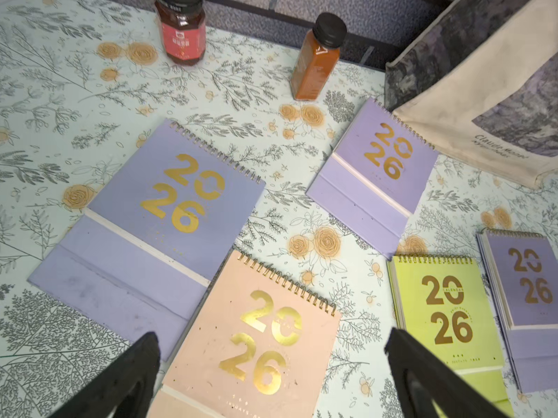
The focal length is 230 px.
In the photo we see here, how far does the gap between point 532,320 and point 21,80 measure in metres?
0.767

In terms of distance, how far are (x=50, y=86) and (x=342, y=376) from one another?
1.598 feet

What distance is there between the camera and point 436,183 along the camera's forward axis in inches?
16.65

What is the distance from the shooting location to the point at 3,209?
23.2 cm

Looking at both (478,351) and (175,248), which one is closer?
(175,248)

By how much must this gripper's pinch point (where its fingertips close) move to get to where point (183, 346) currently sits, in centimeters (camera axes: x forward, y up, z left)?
(13.9, -8.0, 9.4)

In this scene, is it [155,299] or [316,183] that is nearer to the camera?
[155,299]

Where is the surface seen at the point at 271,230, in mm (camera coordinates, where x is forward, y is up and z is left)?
(311, -26, 10)

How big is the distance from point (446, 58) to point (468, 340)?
0.402 metres

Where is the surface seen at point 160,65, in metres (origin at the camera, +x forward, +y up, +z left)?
(0.334, 0.196, 0.172)

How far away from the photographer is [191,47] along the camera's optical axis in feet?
1.027

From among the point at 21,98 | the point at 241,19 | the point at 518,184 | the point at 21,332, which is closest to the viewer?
the point at 21,332

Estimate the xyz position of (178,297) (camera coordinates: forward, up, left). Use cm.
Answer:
(25.5, -9.1, 11.1)

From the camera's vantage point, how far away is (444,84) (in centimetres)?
34.6

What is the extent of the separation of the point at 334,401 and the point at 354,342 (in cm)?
6.4

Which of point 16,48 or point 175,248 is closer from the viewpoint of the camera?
point 175,248

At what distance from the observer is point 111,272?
9.45 inches

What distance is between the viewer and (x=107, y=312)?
0.232 m

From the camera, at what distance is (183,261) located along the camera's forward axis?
0.261 metres

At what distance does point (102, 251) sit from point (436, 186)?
501 millimetres

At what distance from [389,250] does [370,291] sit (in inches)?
2.56

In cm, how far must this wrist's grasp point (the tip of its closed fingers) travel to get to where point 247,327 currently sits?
18.1

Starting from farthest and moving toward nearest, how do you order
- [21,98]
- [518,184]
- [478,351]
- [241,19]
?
[518,184]
[241,19]
[478,351]
[21,98]

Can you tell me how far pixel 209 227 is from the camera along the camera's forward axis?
28.0cm

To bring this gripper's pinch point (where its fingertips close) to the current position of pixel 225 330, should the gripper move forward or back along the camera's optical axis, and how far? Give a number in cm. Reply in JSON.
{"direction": "forward", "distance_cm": 15.5}

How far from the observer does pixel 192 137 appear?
30.4cm

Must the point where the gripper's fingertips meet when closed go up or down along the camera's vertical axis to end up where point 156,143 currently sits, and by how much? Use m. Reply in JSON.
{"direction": "up", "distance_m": 0.126}
